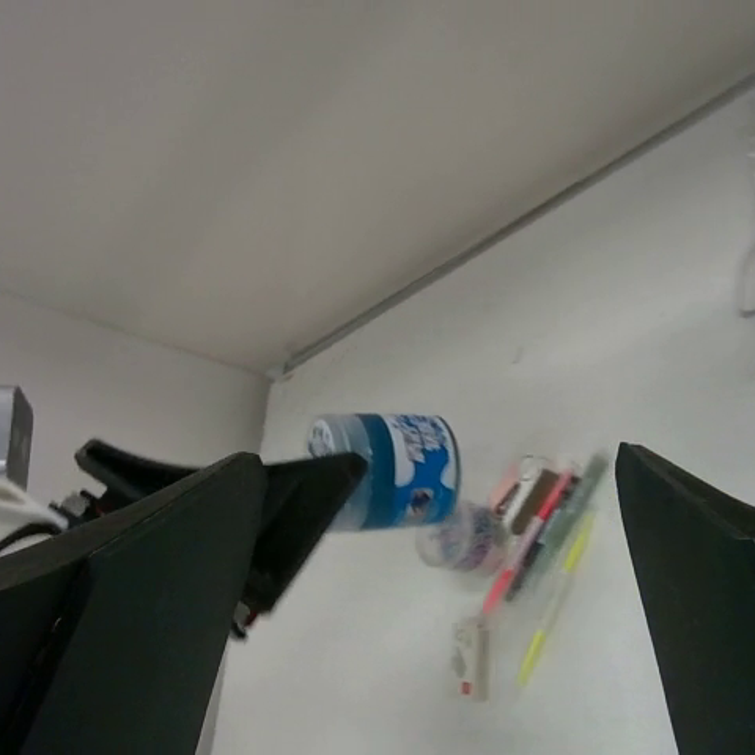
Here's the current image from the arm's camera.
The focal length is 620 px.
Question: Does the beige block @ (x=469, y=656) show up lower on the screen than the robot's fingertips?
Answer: Yes.

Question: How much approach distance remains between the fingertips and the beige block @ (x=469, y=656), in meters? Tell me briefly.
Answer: Approx. 0.064m.

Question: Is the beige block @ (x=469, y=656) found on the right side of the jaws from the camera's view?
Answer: Yes

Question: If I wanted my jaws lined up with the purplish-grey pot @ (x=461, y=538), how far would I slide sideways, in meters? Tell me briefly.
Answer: Something like 0.006m right.

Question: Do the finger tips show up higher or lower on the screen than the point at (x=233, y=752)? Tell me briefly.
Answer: The finger tips are higher in the photo.

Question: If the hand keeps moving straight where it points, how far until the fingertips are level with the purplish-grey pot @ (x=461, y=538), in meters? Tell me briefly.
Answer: Something like 0.136m.

